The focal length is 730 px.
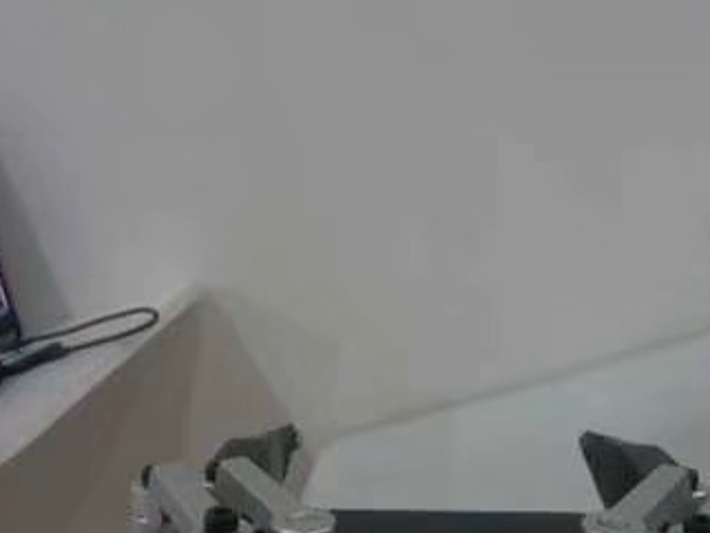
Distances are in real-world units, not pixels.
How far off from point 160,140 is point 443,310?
0.327 metres

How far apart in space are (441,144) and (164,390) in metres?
0.399

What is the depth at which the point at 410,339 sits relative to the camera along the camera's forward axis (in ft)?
2.420

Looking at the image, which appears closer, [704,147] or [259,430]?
[704,147]

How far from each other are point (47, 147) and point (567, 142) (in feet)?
1.693

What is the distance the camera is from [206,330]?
780mm

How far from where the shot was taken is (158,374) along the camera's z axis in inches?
31.64

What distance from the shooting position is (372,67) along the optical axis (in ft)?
2.217

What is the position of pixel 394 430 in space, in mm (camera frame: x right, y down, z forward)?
(41, 163, 728)

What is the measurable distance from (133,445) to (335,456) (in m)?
0.251

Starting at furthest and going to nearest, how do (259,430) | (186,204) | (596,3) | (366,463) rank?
(259,430)
(186,204)
(366,463)
(596,3)

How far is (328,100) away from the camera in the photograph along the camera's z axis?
692 mm

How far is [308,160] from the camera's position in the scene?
0.711 metres

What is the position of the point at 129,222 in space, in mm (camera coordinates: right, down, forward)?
(-229, -45, 764)

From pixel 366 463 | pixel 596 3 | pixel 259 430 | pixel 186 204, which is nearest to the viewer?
pixel 596 3

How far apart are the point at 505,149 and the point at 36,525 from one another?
27.23 inches

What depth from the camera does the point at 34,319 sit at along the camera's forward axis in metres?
0.808

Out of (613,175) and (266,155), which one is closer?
(613,175)

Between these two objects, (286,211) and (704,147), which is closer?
(704,147)

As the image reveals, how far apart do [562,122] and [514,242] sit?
12.0 centimetres

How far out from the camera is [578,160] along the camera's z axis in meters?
0.660

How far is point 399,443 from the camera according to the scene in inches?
27.61

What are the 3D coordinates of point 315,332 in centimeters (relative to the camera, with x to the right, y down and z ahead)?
(-3.9, 6.8, 75.6)
